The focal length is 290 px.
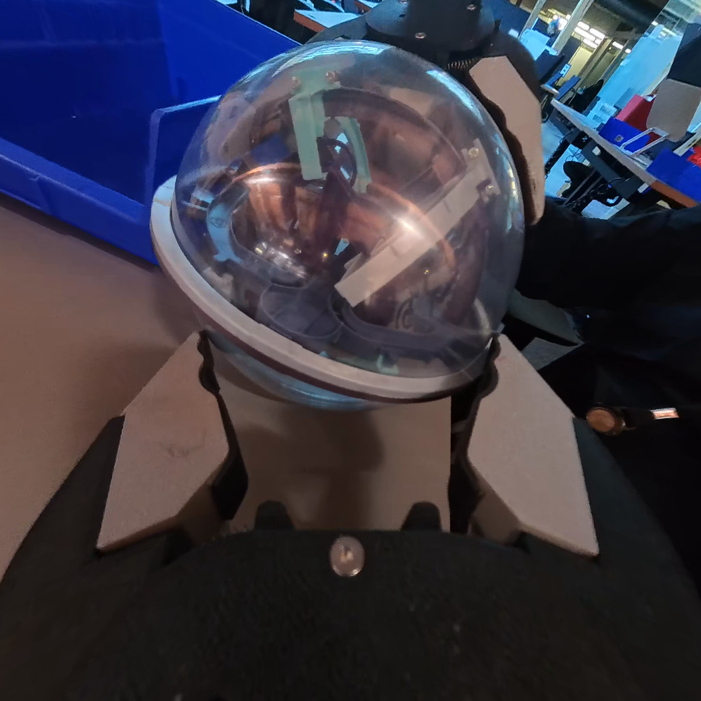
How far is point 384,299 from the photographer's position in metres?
0.09

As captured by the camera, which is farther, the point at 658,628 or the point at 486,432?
the point at 486,432

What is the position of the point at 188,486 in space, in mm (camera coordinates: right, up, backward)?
(-35, -30, -64)

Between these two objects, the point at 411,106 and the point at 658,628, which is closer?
the point at 658,628

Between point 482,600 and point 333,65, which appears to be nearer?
point 482,600

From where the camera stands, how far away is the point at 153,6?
1.013 feet

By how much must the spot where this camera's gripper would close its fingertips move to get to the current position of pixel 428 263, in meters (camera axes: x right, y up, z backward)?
(0.024, 0.012, 0.062)

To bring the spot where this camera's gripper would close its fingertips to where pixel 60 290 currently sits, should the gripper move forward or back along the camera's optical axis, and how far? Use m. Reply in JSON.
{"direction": "forward", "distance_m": 0.026}

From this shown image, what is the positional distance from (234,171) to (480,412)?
0.340 ft

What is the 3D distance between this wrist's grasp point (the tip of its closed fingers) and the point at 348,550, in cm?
11.2

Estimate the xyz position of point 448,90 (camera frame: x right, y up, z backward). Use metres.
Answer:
(0.033, 0.088, -0.099)

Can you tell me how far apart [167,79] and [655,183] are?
207.8cm

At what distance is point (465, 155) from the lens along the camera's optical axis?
3.76 inches

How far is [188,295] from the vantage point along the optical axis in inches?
3.53

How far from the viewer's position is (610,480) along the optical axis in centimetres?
6.6

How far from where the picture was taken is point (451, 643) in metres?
0.04

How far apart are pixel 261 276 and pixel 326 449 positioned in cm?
11.9

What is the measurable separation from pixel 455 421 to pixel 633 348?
0.19m

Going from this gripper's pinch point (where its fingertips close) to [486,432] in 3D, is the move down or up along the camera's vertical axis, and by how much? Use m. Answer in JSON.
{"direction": "down", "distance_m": 0.036}

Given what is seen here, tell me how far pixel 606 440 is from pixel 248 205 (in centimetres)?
34.1

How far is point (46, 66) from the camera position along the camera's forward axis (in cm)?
24.7

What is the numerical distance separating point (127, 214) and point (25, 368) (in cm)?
9.5

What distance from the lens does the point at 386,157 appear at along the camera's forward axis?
0.09 metres

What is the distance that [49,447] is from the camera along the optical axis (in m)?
0.13

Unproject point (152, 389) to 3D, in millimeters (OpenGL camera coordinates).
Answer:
(-61, -12, -90)
